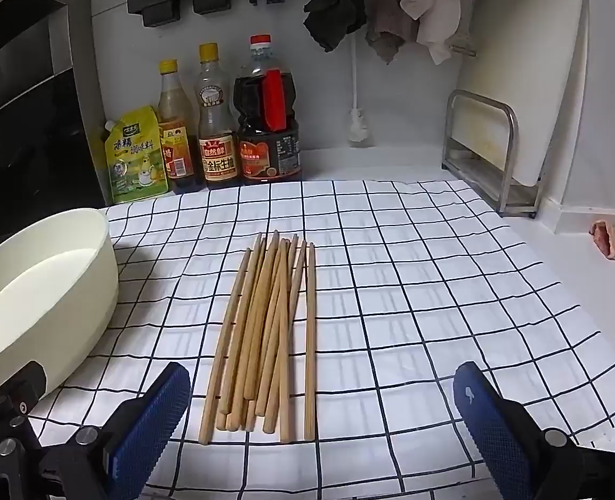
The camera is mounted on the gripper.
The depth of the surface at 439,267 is 33 cm.
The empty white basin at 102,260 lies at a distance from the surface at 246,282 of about 15 cm.
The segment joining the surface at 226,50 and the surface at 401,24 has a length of 29 cm.
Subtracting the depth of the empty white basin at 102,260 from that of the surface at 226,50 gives 23 cm.
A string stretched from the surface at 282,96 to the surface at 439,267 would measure 33 cm.
